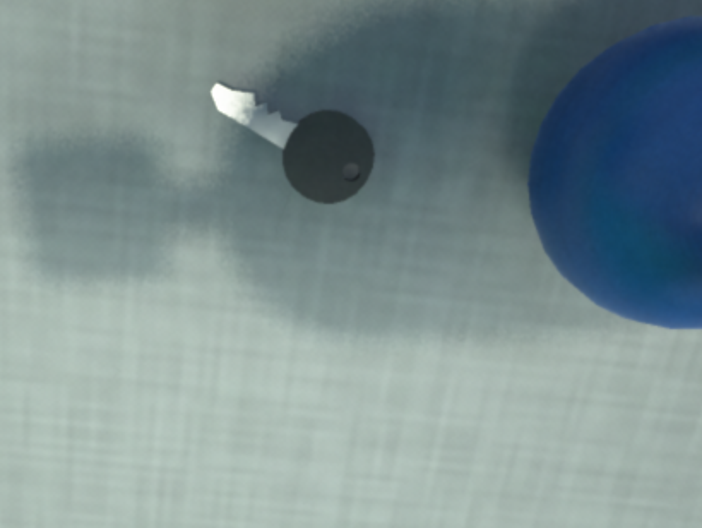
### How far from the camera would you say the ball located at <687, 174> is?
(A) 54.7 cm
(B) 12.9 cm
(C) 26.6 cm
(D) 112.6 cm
(B)

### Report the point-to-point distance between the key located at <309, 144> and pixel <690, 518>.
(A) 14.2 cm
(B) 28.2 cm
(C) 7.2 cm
(A)

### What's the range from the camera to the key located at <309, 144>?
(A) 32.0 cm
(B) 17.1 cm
(B)

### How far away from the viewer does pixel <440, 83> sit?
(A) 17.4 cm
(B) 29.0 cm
(A)

